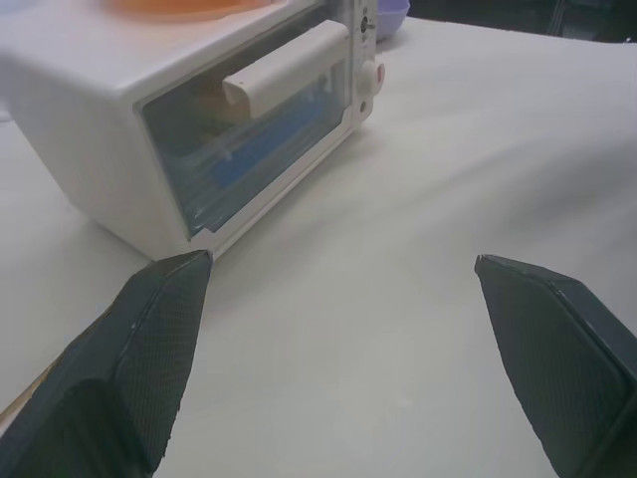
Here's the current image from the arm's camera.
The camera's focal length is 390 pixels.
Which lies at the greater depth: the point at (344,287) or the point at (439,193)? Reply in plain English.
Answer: The point at (439,193), it's more distant.
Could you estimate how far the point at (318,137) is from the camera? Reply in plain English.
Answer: About 38.7 centimetres.
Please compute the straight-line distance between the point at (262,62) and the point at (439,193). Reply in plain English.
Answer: I'd say 22.5 centimetres.
